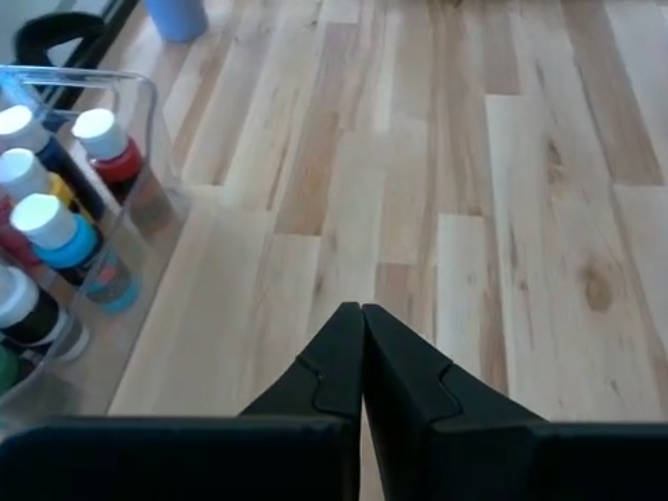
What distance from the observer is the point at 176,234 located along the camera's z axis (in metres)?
0.357

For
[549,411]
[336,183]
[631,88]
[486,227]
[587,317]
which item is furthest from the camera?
[631,88]

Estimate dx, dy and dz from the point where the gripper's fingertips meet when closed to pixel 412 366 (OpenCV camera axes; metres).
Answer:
(0.006, -0.001, -0.037)

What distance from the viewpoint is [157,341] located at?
0.309 metres

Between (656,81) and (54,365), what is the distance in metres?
0.546

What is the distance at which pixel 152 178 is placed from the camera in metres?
0.323

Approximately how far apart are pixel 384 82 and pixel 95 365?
0.355 m

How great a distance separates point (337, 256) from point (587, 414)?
18.9cm

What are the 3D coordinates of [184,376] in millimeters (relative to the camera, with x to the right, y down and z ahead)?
(-99, 84, 295)

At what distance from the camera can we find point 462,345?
11.75 inches

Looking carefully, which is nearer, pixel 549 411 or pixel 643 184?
pixel 549 411

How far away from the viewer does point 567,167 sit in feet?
1.235

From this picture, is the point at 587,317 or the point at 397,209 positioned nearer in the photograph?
the point at 587,317

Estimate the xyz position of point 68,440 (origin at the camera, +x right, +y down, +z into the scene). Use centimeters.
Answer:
(-2.0, 1.5, 3.3)

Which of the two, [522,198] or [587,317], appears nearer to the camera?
[587,317]

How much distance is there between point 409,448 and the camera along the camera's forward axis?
0.219 ft

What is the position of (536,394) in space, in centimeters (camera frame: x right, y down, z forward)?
(12.4, 8.9, 27.9)

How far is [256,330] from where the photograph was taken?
31.1 centimetres

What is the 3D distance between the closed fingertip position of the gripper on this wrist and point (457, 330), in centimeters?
21.2

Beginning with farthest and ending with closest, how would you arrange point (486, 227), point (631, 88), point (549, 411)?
1. point (631, 88)
2. point (486, 227)
3. point (549, 411)

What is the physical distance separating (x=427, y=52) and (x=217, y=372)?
37.7 cm

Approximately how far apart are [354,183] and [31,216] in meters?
0.232

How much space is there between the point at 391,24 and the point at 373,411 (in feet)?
1.649

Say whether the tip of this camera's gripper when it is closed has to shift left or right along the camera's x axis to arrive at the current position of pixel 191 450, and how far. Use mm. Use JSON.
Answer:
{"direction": "left", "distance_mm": 18}

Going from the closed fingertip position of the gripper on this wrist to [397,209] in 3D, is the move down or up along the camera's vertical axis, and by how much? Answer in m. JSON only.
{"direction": "up", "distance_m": 0.053}

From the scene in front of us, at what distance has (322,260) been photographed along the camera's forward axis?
0.339 meters

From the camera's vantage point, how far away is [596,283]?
31.9 centimetres
